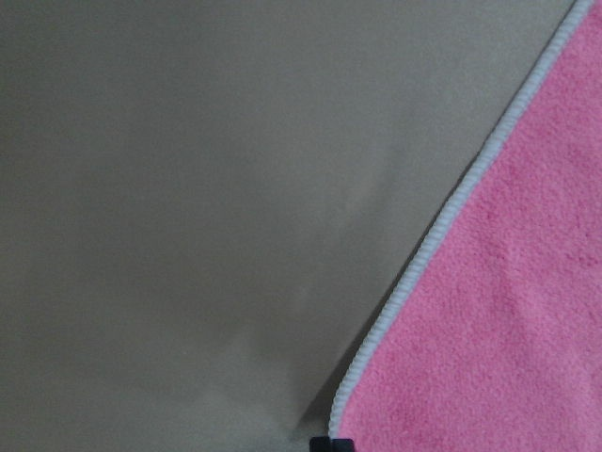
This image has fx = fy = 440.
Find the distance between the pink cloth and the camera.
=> 18.0 cm
